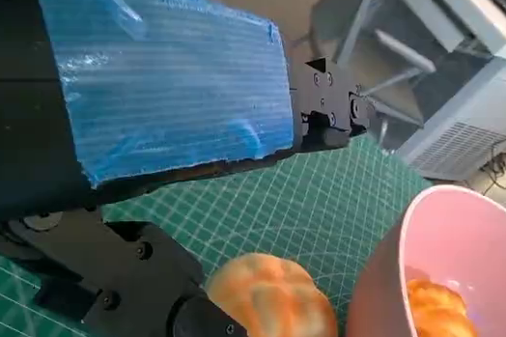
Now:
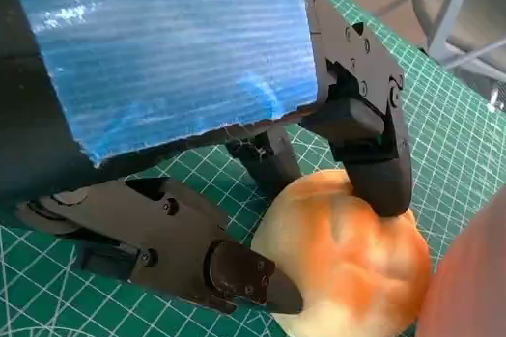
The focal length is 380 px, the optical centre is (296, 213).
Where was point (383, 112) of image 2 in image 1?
moved
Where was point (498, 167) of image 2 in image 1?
[393, 199]
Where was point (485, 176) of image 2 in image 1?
[384, 207]
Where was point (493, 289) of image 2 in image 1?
[396, 292]
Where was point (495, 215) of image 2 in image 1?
[393, 246]
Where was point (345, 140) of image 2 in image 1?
moved
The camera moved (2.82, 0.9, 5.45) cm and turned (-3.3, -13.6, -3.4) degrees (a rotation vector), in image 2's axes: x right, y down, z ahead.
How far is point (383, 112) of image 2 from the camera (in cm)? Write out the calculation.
Match in image 1: it moved, so can't triangulate
Depth ~ 12.0 cm
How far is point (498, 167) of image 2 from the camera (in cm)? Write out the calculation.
Match in image 1: (393, 199)
Lens distortion: small
Corrected for the turn = (393, 199) rotated by (3.3, 13.6, 3.4) degrees = (499, 184)
Disparity in y = 184 - 167 = 17 px
Pixels from centre = 184 - 213 = -29 px
Depth = (focal length * move down - pixels from centre * move ahead) / disparity = (380 * 0.9 - (-29) * 5.45) / 17 = (342 - (-158.05)) / 17 = 500.05 / 17 = 29.4 cm
